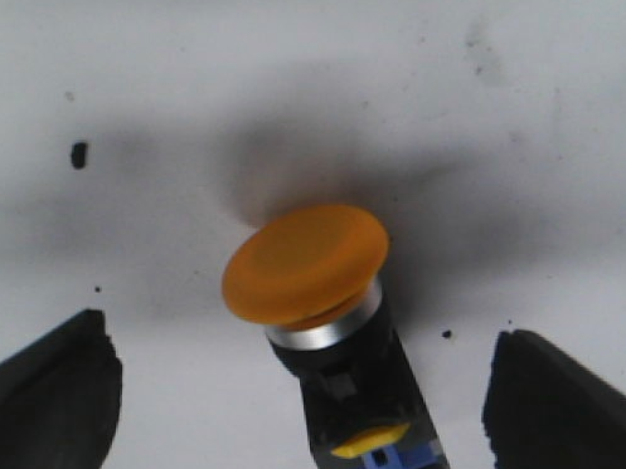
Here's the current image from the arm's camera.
the spot at pixel (58,112) depth value (mm) = 134
nearer of the spot at pixel (142,86) and the spot at pixel (231,429) = spot at pixel (142,86)
the spot at pixel (96,50) → the spot at pixel (142,86) length (mm) = 11
closer: the spot at pixel (96,50) or the spot at pixel (591,278) = spot at pixel (96,50)
real distance the spot at pixel (62,462) to the spot at pixel (268,331) (mm) = 53
distance from camera to the spot at pixel (62,462) (mm) = 91
viewer distance to the spot at pixel (268,331) (mm) = 136
